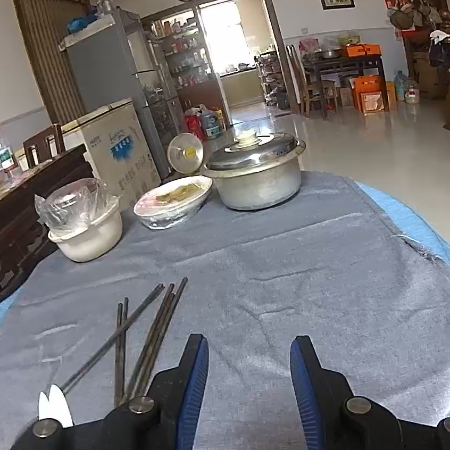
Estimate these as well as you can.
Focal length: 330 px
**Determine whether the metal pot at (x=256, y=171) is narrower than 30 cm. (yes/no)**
Yes

